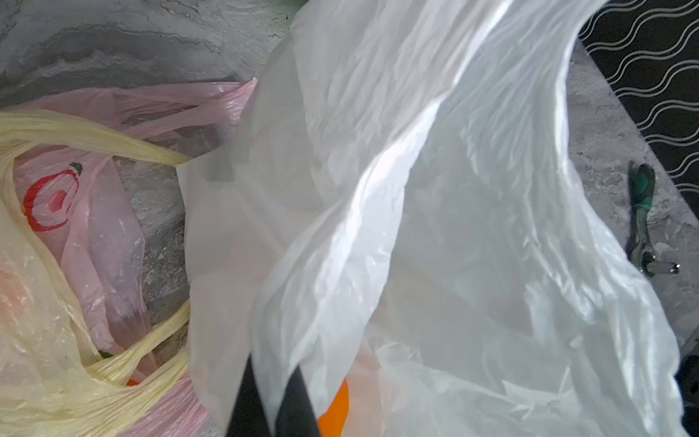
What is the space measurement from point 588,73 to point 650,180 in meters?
0.166

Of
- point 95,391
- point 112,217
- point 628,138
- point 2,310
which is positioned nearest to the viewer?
point 2,310

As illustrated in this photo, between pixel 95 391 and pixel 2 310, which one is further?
pixel 95 391

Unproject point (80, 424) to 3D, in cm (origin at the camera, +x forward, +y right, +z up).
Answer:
(23.3, -18.6, -13.4)

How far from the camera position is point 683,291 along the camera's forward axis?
1.930 feet

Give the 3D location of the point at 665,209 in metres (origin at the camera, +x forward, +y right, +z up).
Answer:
(0.613, 0.437, 0.019)

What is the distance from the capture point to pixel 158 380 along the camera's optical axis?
0.271 metres

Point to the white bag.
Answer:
(439, 116)

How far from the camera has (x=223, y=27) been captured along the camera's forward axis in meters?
0.355

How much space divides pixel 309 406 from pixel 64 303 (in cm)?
24.9

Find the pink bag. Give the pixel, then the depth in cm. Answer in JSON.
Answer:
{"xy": [107, 227], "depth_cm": 28.0}

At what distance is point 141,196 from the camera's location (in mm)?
296

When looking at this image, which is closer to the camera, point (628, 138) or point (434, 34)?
point (434, 34)

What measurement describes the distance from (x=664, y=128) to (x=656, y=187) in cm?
11.1

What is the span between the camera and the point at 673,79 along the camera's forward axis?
0.621 metres

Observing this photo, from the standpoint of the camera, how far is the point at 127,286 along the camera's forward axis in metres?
0.282

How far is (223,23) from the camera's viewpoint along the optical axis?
1.168 feet

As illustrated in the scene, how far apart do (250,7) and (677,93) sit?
648 millimetres

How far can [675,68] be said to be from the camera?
0.613 meters
